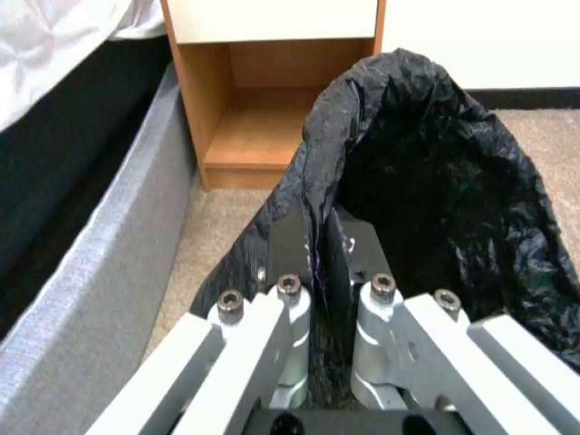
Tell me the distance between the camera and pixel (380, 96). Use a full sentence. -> In camera coordinates, pixel (380, 96) has a depth of 167 mm.
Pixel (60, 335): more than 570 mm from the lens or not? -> No.
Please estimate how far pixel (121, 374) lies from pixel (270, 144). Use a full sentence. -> The real-world distance between pixel (121, 374) and pixel (270, 144) is approximately 474 mm.
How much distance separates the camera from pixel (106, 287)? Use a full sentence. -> The depth at pixel (106, 287) is 411 mm.
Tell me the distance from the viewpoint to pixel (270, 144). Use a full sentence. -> In camera coordinates, pixel (270, 144) has a depth of 733 mm.
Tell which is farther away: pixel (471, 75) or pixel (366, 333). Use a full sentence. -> Between pixel (471, 75) and pixel (366, 333), the object deeper in the scene is pixel (471, 75).
